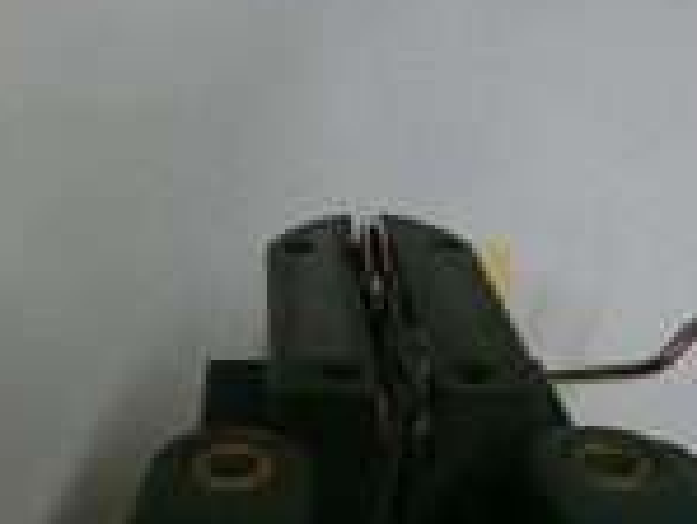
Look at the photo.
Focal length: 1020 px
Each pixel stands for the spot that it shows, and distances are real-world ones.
How far is the spot at (563, 142) located from the spot at (21, 250)? No need to be exact.
=> About 84 mm.
I want to know how far the spot at (563, 142) is from the camera. No need to be exact.
=> About 160 mm.
distance from camera to the spot at (413, 371)? No need to be exact.
=> About 89 mm.
